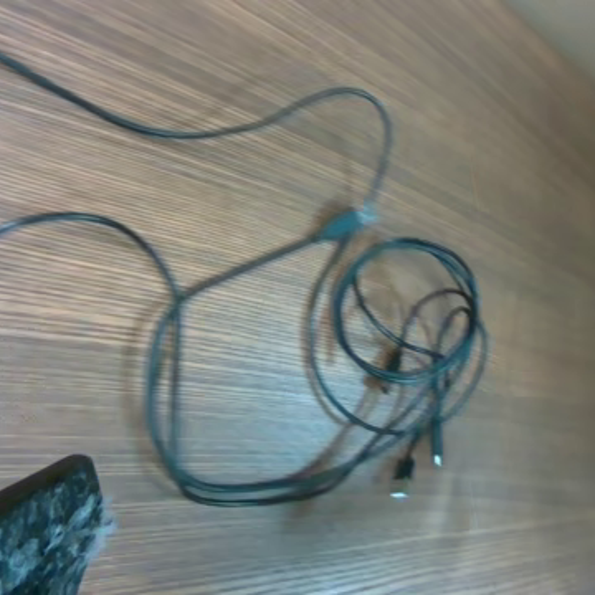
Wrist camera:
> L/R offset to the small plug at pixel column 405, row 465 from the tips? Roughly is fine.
3cm right
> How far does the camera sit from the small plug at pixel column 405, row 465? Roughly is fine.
Approx. 40cm
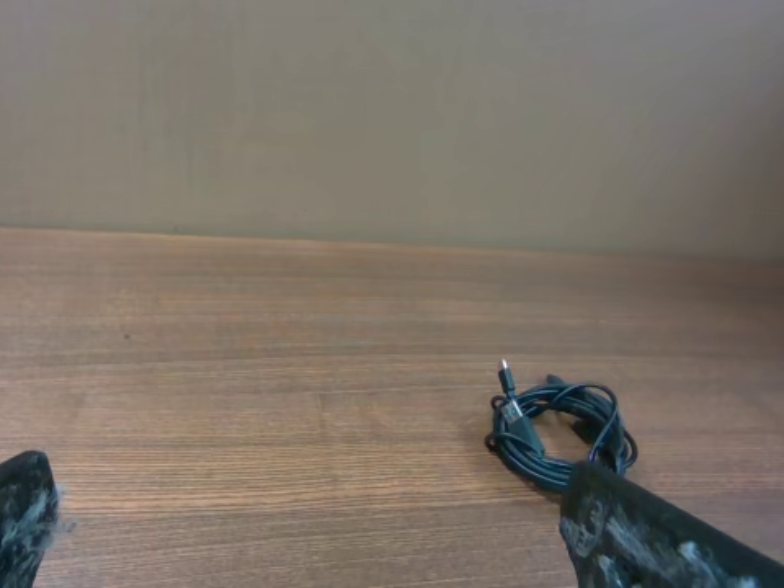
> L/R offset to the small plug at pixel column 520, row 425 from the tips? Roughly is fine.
13cm right
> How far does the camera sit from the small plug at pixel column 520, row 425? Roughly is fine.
Approx. 35cm
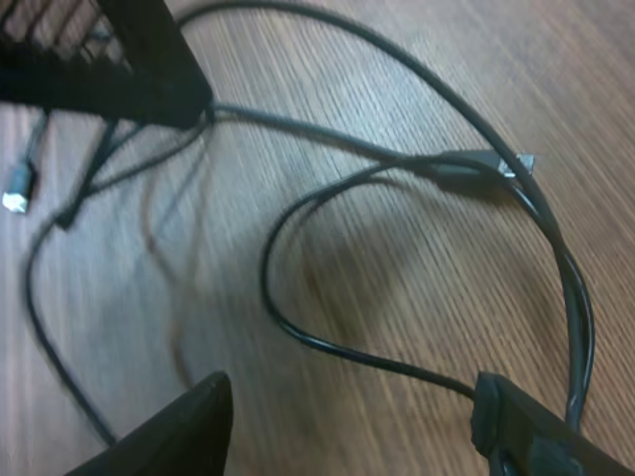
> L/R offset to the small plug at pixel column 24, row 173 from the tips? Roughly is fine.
17cm left
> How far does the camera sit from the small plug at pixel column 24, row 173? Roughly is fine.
Approx. 22cm
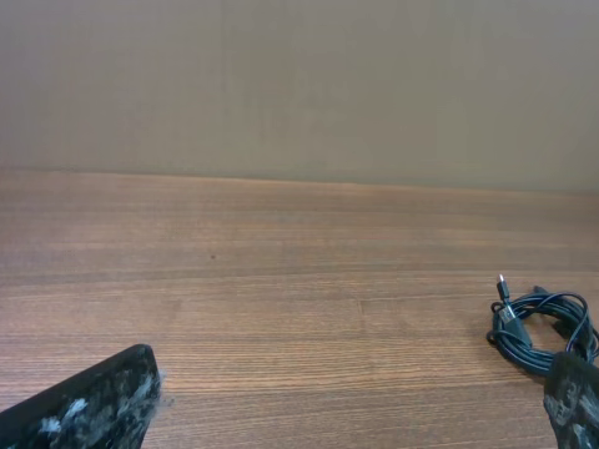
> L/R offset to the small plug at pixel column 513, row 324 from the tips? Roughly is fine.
13cm right
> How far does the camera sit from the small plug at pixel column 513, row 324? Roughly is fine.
Approx. 35cm
